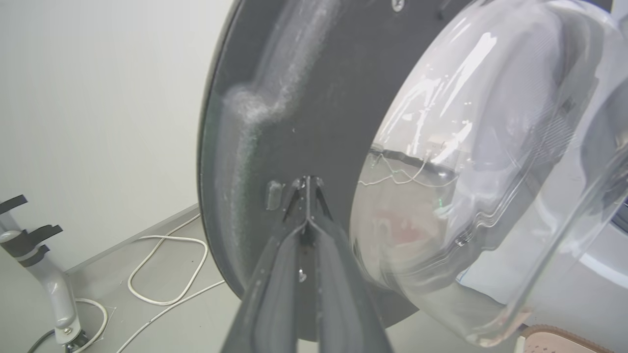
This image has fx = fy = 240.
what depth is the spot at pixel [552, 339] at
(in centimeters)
39.6
